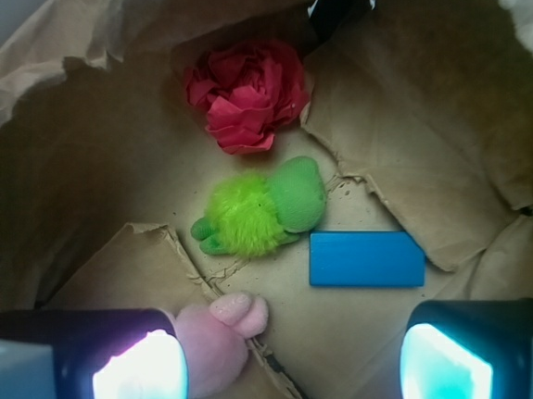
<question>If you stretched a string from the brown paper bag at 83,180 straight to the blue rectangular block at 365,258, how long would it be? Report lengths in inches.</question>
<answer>5.6</answer>
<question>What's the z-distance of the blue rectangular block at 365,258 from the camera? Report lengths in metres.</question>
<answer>0.150</answer>
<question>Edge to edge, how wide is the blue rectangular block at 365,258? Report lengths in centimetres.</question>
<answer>2.7</answer>
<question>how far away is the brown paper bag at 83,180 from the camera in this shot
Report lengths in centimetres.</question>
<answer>14.5</answer>
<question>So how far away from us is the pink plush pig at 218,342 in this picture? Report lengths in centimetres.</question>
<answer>13.0</answer>
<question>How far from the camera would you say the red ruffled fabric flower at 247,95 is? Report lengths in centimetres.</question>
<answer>12.8</answer>
